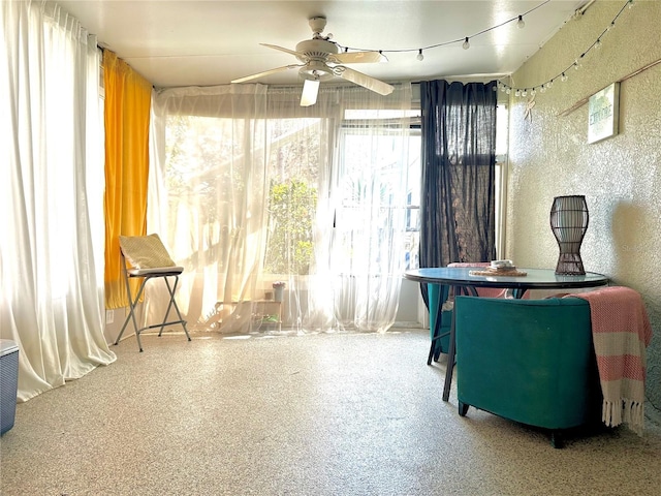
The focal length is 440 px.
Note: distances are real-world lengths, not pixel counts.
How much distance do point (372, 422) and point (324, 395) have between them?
1.43ft

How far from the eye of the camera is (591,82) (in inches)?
104

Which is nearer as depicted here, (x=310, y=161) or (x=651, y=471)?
(x=651, y=471)

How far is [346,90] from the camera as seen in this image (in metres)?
4.16

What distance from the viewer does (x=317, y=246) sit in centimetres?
414

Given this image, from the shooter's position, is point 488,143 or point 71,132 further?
point 488,143

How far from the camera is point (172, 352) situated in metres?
3.39

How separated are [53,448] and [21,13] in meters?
2.30

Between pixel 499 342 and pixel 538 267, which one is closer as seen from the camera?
pixel 499 342

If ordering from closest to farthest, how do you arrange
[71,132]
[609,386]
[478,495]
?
[478,495]
[609,386]
[71,132]

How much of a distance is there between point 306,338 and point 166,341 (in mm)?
1195

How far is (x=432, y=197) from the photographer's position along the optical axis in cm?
402

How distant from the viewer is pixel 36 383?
2459 millimetres

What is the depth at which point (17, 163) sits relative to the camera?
241cm

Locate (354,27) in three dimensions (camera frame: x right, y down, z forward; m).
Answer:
(0.17, -1.52, 3.02)

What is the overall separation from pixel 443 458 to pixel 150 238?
2.97m

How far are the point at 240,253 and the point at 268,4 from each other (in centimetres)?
216

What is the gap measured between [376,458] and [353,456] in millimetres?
92

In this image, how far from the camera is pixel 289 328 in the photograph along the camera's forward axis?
4176mm

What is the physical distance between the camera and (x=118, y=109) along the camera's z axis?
3.59 meters

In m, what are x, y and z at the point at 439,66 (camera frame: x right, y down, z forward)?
(0.94, -1.56, 3.79)

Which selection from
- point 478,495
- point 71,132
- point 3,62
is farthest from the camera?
point 71,132

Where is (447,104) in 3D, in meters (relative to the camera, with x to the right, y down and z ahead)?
(1.07, -1.31, 4.02)
